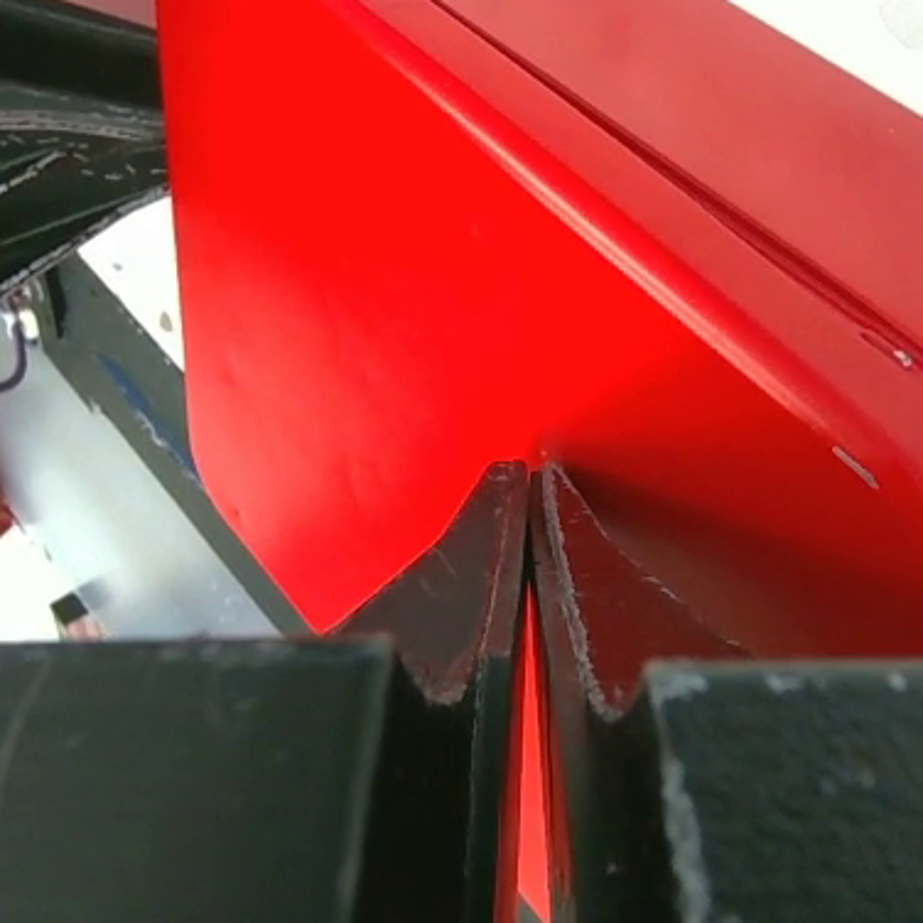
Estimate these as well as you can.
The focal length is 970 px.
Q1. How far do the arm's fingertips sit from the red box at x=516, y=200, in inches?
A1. approx 1.8 inches

